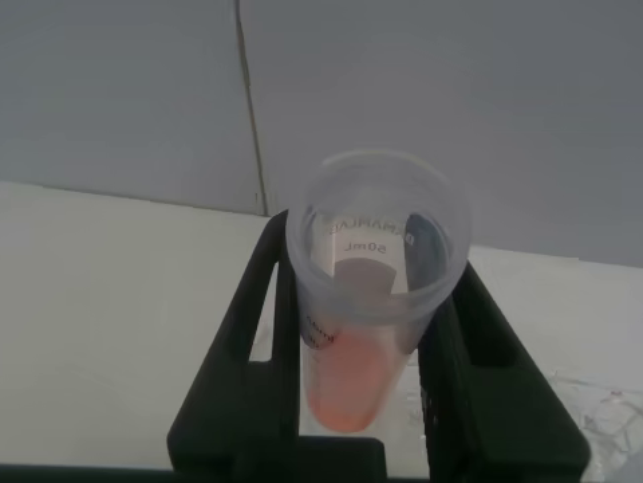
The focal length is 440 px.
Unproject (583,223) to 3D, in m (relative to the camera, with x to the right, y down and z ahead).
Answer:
(0.234, -0.016, 0.388)

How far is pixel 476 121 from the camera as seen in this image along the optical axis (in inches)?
13.59

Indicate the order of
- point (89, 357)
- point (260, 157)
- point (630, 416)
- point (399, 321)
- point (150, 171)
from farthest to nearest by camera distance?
point (150, 171) > point (260, 157) > point (89, 357) > point (630, 416) > point (399, 321)

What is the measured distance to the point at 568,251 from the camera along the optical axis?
412 mm

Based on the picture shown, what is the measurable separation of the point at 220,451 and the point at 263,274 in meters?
0.043

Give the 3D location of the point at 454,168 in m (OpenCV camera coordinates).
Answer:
(0.115, -0.063, 0.378)

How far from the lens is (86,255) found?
1.478 ft

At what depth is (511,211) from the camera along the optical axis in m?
0.395

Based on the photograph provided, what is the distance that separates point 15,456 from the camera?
30.6 cm

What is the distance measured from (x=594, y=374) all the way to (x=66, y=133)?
0.534 metres

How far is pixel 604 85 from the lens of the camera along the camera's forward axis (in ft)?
1.003

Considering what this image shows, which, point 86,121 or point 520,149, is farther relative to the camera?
point 86,121

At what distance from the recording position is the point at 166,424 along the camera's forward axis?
318 mm

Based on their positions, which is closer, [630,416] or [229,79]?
[630,416]

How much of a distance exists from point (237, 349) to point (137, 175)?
0.436m

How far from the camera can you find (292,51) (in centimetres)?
33.8

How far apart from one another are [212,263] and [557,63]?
0.336 metres

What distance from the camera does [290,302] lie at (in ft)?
0.312

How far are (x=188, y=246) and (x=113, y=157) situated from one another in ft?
0.405

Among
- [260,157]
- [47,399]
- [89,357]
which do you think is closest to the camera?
[47,399]

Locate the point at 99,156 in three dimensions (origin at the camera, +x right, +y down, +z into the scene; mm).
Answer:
(-236, -90, 460)

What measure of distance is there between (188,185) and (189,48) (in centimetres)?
14.8

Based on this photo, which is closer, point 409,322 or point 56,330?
point 409,322
